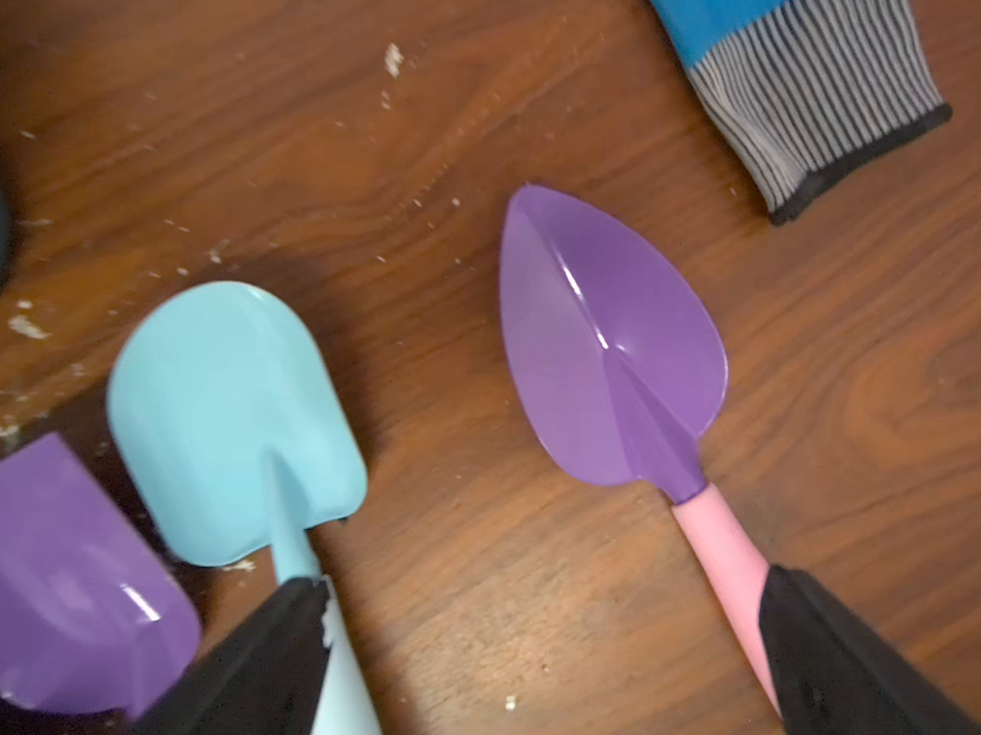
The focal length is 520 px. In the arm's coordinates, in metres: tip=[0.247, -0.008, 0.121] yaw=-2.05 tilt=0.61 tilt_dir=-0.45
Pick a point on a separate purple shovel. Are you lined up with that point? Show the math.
Separate purple shovel: pixel (20, 556)
Going straight down, the gripper lands at: (544, 496)
Offset right in the picture ≈ -0.182 m
Offset up in the picture ≈ -0.017 m
Picture right, in the arm's axes = (cos(yaw), sin(yaw)) = (cos(-2.05), sin(-2.05)) = (-0.461, -0.887)
Picture up, in the arm's axes = (-sin(yaw), cos(yaw)) = (0.887, -0.461)
Move = offset right × picture right + offset up × picture up = -0.182 × (-0.461, -0.887) + (-0.017) × (0.887, -0.461) = (0.069, 0.169) m
Target = tip + move = (0.247, -0.008) + (0.069, 0.169) = (0.316, 0.161) m
Length of the move = √(0.069² + 0.169²) = 0.183 m
Lined up (within 0.02 m)? 0.183 ≥ 0.02, so no
